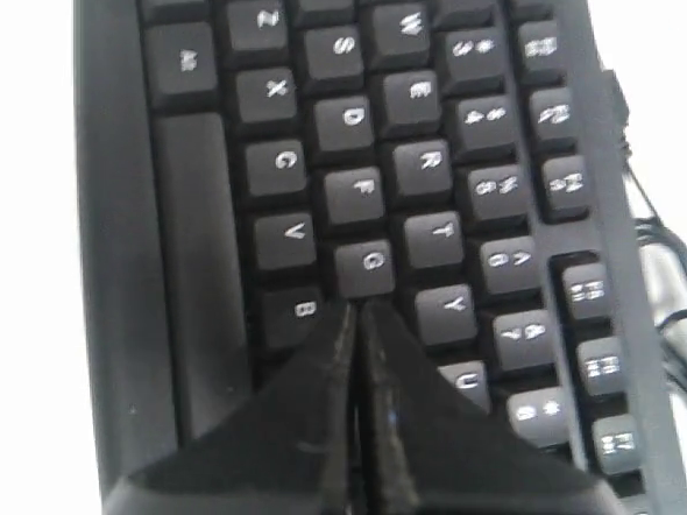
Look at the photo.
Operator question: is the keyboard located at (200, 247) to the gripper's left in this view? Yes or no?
yes

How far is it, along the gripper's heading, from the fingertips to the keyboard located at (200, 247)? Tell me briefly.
The axial distance from the jaws to the keyboard located at (200, 247) is 2.9 cm.

